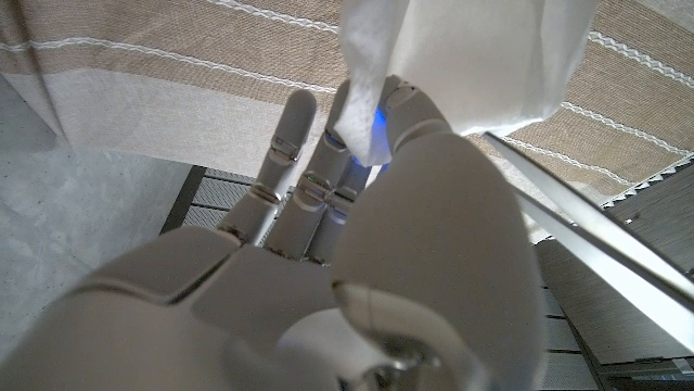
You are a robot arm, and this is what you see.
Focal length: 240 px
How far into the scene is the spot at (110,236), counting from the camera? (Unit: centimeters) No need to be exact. 90 centimeters
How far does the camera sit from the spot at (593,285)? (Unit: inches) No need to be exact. 56 inches
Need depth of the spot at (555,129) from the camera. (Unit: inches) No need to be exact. 22 inches
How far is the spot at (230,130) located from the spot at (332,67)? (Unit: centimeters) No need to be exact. 30 centimeters
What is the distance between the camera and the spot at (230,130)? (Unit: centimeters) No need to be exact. 60 centimeters
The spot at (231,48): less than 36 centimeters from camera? No
